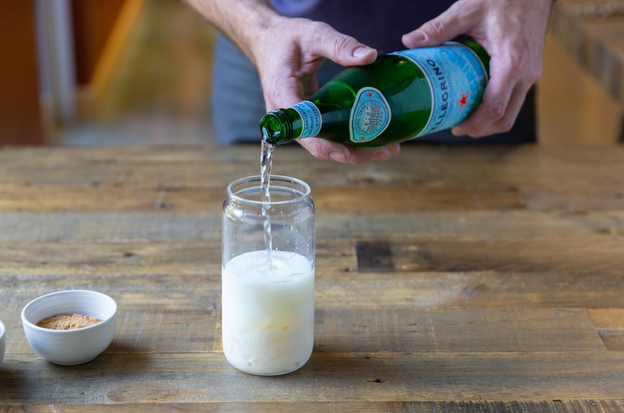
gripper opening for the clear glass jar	8.4 cm
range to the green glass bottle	118.8 cm
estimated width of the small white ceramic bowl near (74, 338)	8.4 cm
